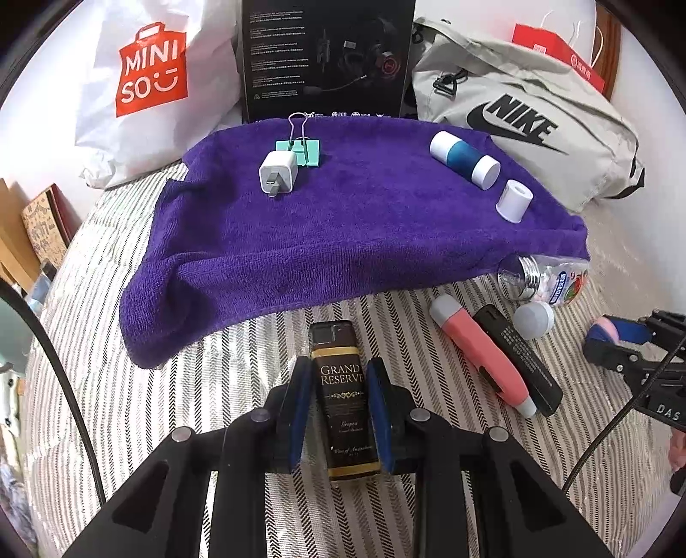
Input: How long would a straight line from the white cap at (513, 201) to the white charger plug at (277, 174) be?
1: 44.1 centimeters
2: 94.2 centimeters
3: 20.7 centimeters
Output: 3
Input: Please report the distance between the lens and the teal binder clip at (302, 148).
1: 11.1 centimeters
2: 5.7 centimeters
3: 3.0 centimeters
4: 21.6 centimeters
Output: 4
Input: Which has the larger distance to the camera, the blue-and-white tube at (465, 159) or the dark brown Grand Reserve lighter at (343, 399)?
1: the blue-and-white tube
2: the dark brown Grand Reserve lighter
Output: 1
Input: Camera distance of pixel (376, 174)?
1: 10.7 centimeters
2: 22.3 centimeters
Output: 2
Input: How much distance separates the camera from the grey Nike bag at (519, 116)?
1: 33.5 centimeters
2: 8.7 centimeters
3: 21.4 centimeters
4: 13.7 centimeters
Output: 3
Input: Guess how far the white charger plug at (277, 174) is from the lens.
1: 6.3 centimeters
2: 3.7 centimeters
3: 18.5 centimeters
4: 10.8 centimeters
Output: 3
